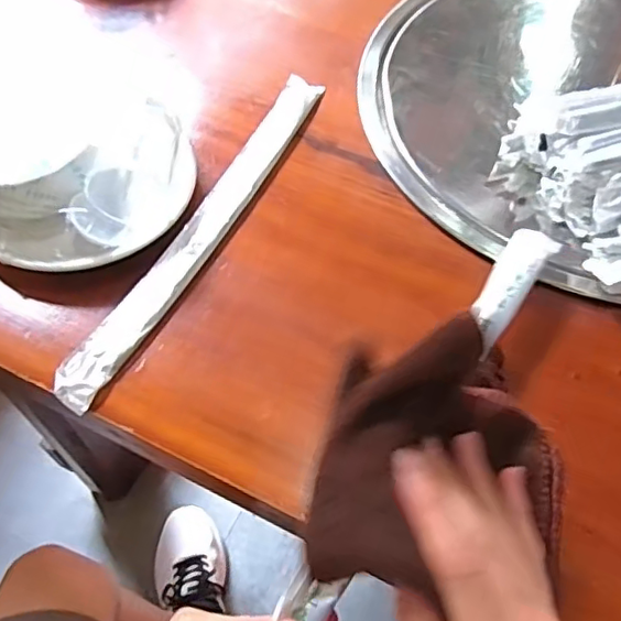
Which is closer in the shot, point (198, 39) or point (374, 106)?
point (374, 106)

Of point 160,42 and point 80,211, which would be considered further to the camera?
point 160,42

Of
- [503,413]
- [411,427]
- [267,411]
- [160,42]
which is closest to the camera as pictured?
[411,427]

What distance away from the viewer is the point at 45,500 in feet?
3.387

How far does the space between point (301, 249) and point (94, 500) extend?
31.13 inches

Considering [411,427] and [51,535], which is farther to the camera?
[51,535]

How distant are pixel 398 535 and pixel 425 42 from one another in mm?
432

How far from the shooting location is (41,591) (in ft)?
1.662

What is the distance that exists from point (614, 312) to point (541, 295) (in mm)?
46

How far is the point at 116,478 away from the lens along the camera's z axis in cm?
104.1

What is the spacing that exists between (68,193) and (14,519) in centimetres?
81.1

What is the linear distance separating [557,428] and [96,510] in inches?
34.51

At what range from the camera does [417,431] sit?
0.274 meters

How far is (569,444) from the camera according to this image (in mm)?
357

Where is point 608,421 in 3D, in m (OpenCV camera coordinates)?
(0.168, 0.062, 0.363)

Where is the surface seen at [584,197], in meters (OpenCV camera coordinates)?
(0.175, -0.072, 0.413)

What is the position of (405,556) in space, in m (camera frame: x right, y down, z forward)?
(0.036, 0.094, 0.246)

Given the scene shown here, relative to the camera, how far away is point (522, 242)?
0.396 meters

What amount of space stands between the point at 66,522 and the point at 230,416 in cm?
79.6

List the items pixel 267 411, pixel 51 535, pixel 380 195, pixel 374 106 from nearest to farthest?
pixel 267 411, pixel 380 195, pixel 374 106, pixel 51 535

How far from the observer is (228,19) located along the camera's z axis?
0.606m

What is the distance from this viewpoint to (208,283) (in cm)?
40.8

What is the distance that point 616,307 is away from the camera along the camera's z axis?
403 millimetres
